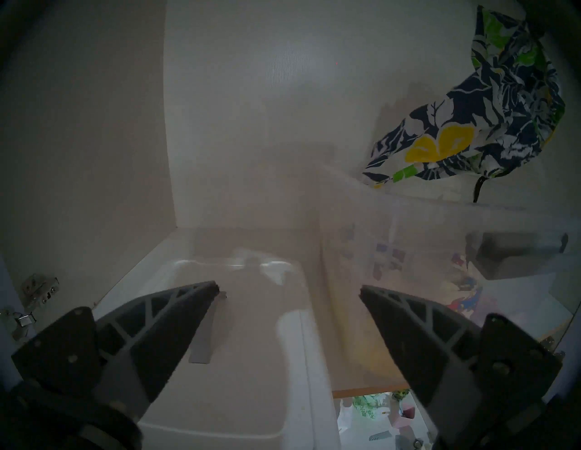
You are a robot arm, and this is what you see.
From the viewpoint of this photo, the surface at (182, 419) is 180 mm away.
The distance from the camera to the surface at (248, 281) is 417 mm.
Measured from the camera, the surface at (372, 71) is 559 mm away.
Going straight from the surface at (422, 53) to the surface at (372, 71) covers 177 mm.
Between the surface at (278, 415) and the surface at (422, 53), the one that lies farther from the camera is the surface at (422, 53).
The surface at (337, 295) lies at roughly 333 mm from the camera.
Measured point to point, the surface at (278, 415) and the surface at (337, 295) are 182 mm apart.
